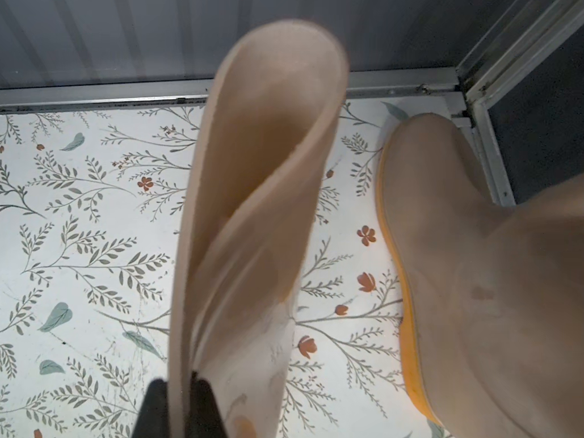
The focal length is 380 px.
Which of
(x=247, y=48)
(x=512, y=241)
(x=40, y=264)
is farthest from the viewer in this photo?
(x=40, y=264)

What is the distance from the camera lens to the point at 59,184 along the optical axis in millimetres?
344

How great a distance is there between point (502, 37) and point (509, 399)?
32.2 cm

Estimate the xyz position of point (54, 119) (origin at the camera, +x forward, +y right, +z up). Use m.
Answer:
(0.361, -0.257, 0.101)

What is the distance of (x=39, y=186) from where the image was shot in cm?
33.9

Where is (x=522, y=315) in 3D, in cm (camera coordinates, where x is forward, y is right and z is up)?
(24.2, 11.2, -4.4)

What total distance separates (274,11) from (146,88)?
6.24 inches

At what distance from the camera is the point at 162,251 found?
347 mm

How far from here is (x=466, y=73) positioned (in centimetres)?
47.4

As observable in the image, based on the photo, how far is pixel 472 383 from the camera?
279mm

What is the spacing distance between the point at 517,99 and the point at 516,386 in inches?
12.24

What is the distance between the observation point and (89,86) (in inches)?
15.19

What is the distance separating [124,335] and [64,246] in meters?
0.099

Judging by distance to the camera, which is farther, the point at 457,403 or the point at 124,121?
the point at 124,121

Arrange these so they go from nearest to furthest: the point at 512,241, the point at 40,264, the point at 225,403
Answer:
the point at 225,403 < the point at 512,241 < the point at 40,264

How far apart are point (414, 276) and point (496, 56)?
236 mm

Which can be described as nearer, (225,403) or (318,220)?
(225,403)

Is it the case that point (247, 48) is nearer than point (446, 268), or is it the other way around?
point (247, 48)

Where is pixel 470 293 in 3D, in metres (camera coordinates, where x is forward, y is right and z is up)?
(0.279, 0.102, -0.041)

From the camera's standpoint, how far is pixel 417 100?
439 mm

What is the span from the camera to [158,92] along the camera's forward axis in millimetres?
398

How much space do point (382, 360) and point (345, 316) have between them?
0.040 meters

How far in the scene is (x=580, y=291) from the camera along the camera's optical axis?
0.216 metres
